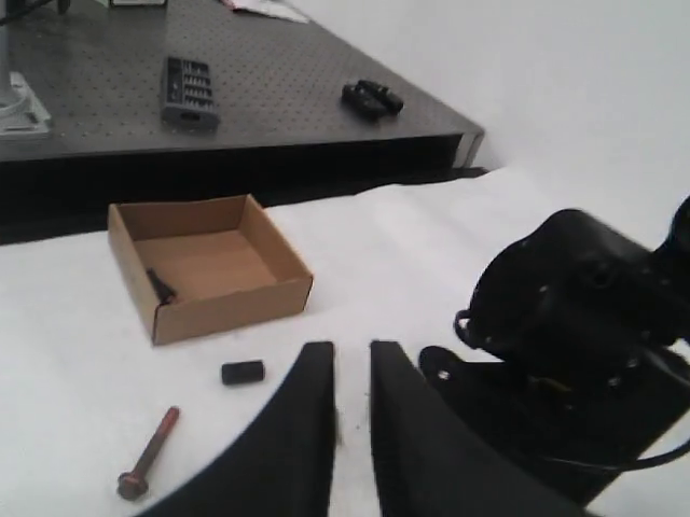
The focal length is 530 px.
the box seen at (232,301)_width (inches): 6.2
d(the sleeve seen at (243,373), the box seen at (232,301)) (inches): 2.6
